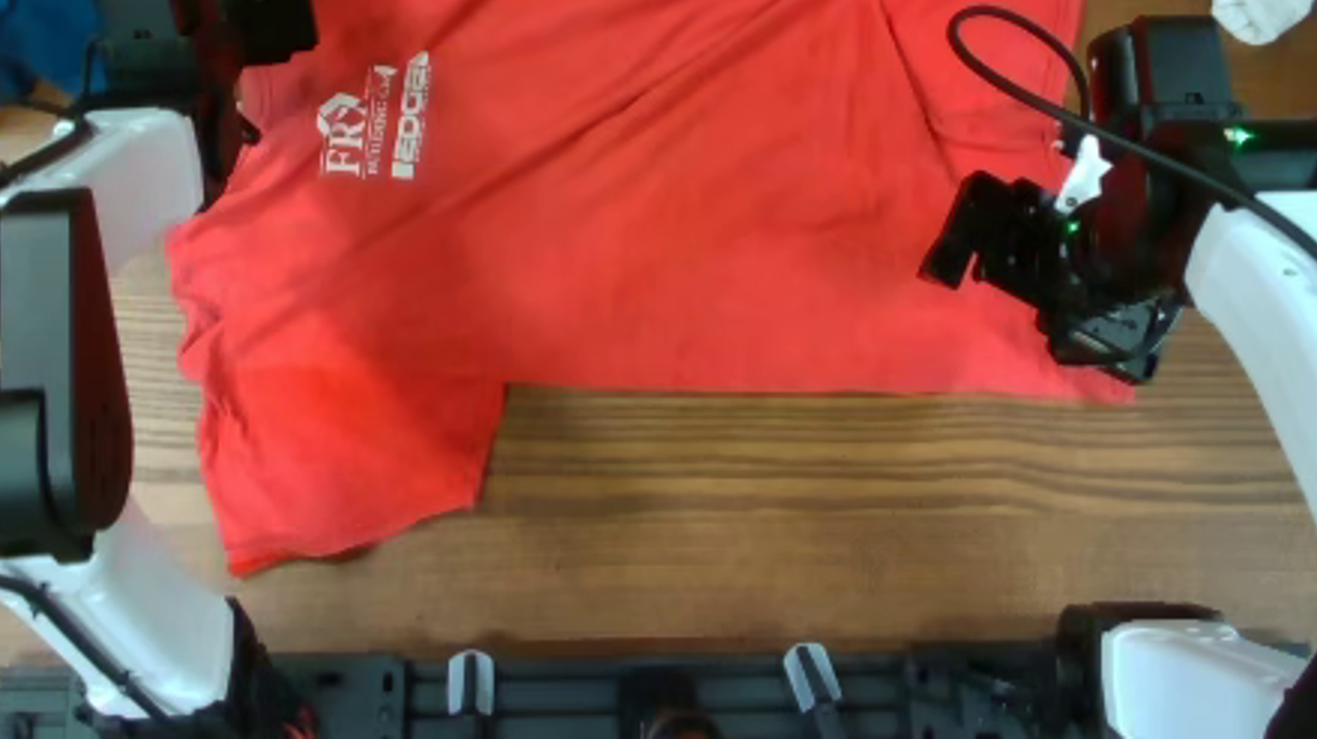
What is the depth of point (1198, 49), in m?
0.65
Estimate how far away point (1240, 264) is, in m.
0.54
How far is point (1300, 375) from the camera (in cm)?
50.3
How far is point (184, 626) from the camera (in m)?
0.64
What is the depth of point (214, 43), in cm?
78.7
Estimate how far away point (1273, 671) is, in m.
0.55
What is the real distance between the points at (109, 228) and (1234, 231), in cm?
46.1
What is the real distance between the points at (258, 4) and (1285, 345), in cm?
60.6
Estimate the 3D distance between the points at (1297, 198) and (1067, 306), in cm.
19.2
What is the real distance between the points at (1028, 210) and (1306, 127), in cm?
18.1
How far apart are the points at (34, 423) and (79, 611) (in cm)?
12.5
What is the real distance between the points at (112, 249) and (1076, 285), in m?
0.47
